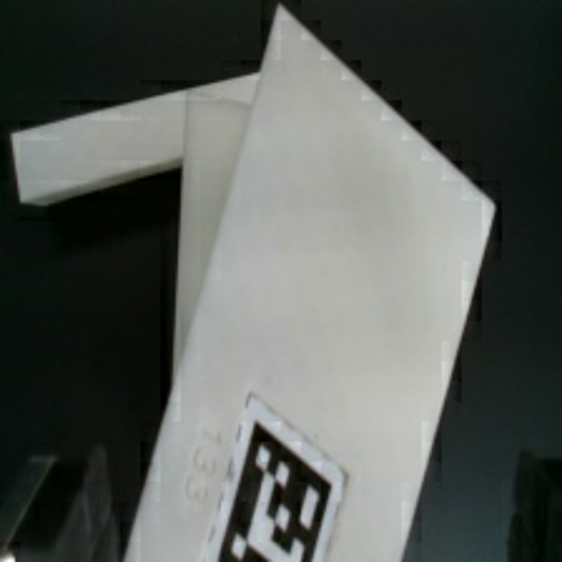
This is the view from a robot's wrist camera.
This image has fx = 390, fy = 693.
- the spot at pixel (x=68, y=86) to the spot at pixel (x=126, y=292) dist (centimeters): 8
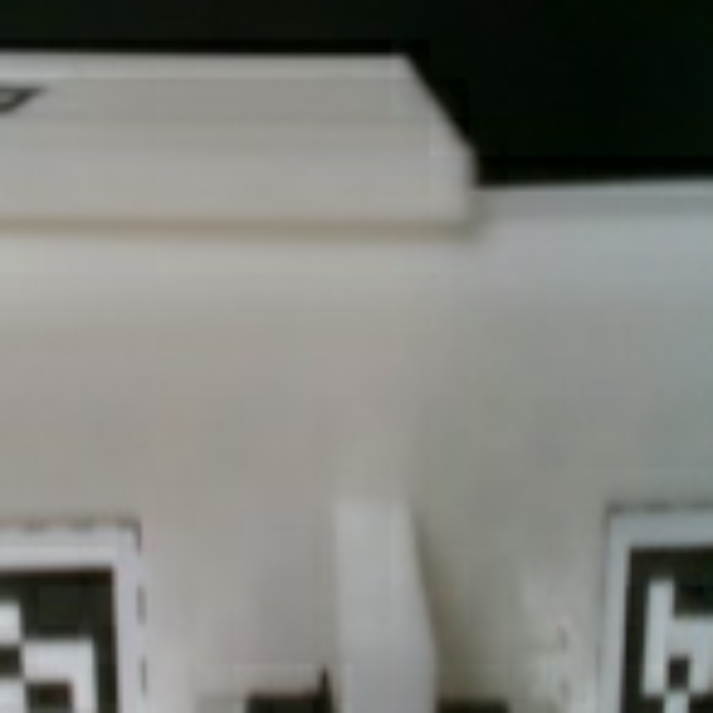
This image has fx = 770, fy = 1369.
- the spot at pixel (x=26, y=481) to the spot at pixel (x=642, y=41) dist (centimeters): 10
